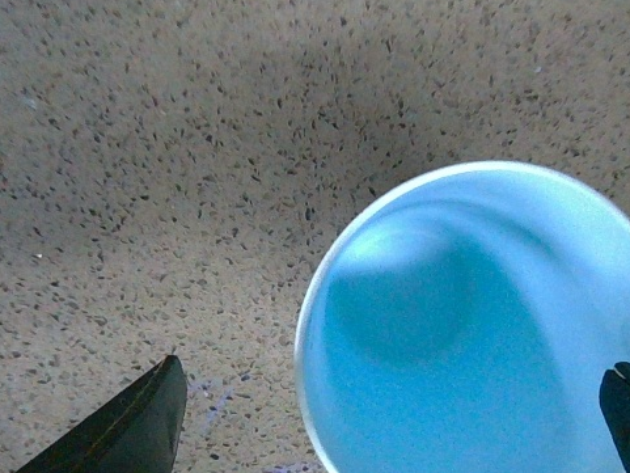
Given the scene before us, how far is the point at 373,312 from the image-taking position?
0.584ft

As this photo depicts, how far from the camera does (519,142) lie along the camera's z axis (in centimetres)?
18.3

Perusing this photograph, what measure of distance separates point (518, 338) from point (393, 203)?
68 mm

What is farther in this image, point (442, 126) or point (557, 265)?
point (442, 126)

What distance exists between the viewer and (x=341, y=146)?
0.181 m

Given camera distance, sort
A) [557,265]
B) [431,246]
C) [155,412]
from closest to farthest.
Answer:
[155,412] → [557,265] → [431,246]

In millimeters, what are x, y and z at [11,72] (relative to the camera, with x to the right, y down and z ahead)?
(-99, -53, 177)

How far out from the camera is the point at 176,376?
0.097m

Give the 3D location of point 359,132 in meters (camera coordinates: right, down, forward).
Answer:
(0.015, -0.035, 0.181)

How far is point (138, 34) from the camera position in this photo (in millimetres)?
179

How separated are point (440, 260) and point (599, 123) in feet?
0.250

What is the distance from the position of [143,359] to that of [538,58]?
0.173 m

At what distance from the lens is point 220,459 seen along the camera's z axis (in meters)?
0.179

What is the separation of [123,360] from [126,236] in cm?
4.2

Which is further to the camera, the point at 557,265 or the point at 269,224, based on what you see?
the point at 269,224

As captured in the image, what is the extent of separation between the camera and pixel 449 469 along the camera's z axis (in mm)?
120

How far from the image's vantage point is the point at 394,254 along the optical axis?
7.01 inches

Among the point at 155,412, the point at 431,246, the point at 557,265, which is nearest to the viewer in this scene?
the point at 155,412

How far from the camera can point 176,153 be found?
7.05 inches

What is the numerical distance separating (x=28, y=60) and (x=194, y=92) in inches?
2.13

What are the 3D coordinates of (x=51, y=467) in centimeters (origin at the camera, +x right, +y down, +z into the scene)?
(-3.5, 3.1, 7.0)

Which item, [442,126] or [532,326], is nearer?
[532,326]

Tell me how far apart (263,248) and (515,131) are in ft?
0.318
